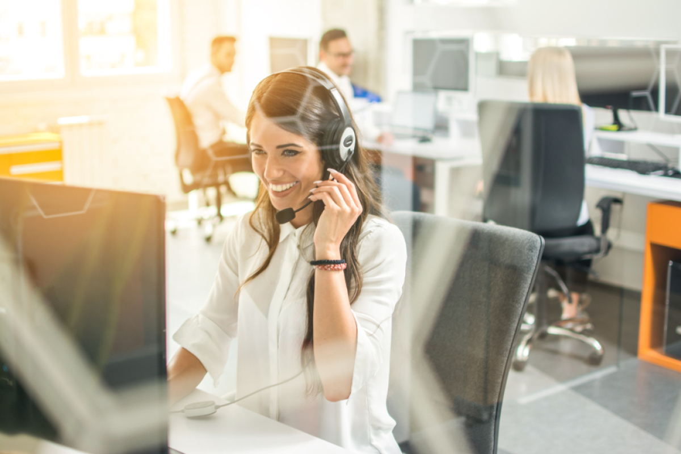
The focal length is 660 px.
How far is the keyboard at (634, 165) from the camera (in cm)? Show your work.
Endpoints: (587, 163), (680, 171)
Physical span ≈ 33.6 cm
Span in the image = sqrt((680 - 587)^2 + (171 - 163)^2) = 93 px
Depth = focal length * physical span / span in the image = 660 * 33.6 / 93 = 238.5 cm
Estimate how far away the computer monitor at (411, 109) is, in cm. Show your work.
Endpoints: (391, 112), (436, 112)
Physical span ≈ 21.8 cm
Span in the image = 436 - 391 = 45 px
Depth = focal length * physical span / span in the image = 660 * 21.8 / 45 = 319.7 cm
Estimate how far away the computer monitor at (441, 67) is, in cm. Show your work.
Endpoints: (413, 64), (468, 64)
Physical span ≈ 26.2 cm
Span in the image = 468 - 413 = 55 px
Depth = focal length * physical span / span in the image = 660 * 26.2 / 55 = 314.4 cm
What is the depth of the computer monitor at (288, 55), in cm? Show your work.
Endpoints: (270, 55), (307, 55)
Physical span ≈ 11.9 cm
Span in the image = 307 - 270 = 37 px
Depth = focal length * physical span / span in the image = 660 * 11.9 / 37 = 212.3 cm
